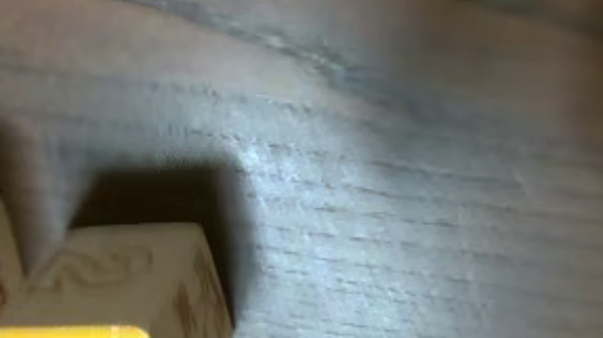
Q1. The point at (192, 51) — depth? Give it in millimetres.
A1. 115 mm.

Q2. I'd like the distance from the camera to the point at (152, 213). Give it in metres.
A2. 0.132 m.

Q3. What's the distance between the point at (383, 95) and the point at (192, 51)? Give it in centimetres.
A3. 3.2 cm.

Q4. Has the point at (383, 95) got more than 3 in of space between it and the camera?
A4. Yes.

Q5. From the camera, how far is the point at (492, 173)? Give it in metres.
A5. 0.115 m.

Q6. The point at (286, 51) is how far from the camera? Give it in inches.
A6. 4.4 in.

